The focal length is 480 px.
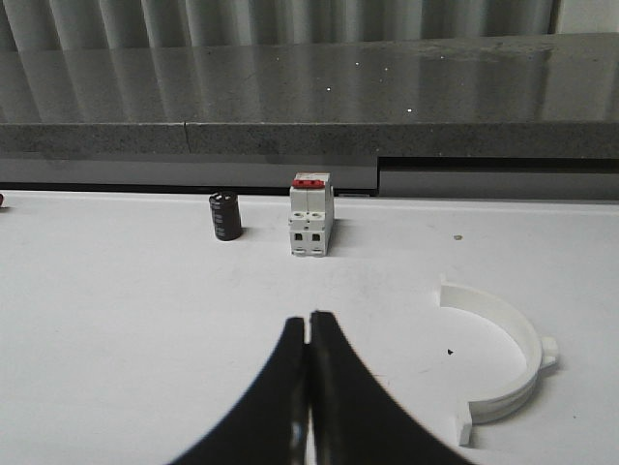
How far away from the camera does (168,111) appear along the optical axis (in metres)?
0.614

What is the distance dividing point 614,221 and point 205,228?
1.428 feet

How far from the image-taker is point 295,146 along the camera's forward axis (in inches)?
21.81

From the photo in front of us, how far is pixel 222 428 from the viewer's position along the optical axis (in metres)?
0.070

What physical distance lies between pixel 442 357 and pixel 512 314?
0.063m

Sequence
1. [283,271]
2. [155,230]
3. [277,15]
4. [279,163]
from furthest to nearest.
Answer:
[277,15] → [279,163] → [155,230] → [283,271]

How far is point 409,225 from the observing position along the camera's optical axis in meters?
0.518

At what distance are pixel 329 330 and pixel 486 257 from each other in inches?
15.35

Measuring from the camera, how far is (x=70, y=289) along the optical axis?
0.449m

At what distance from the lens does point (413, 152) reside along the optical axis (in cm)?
53.3

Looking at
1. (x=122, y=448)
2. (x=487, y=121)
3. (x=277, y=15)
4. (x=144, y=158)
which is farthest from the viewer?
(x=277, y=15)

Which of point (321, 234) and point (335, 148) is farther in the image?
point (335, 148)

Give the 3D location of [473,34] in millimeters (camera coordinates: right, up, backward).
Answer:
(342, 382, -983)

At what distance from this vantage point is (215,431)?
6.9 cm

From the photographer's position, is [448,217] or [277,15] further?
[277,15]

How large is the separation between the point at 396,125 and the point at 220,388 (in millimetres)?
331

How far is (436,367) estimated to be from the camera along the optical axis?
33.9cm

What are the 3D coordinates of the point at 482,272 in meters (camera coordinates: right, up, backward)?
(0.160, -0.047, -0.435)

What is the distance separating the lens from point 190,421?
1.016ft

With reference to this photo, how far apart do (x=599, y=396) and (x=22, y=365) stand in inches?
15.99

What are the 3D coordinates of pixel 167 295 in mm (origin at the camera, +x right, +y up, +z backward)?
(-125, -67, -430)

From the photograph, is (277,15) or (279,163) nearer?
(279,163)

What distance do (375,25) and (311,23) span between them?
134 millimetres
